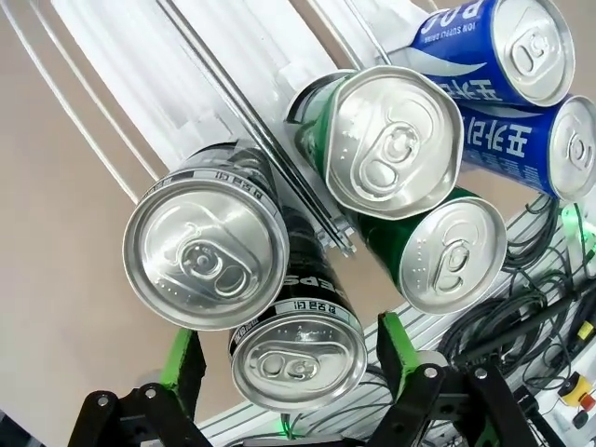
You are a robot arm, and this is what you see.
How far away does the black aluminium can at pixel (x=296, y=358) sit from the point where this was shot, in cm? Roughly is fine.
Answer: The black aluminium can at pixel (x=296, y=358) sits about 12 cm away.
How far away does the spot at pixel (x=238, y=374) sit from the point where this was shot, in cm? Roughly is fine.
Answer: The spot at pixel (x=238, y=374) sits about 12 cm away.
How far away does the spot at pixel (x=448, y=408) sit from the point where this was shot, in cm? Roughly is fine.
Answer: The spot at pixel (x=448, y=408) sits about 9 cm away.
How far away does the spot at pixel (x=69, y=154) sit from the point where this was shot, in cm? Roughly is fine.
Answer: The spot at pixel (x=69, y=154) sits about 22 cm away.
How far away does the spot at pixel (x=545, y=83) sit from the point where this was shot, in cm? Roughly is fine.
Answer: The spot at pixel (x=545, y=83) sits about 10 cm away.
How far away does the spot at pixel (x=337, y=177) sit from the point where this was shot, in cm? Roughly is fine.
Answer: The spot at pixel (x=337, y=177) sits about 11 cm away.
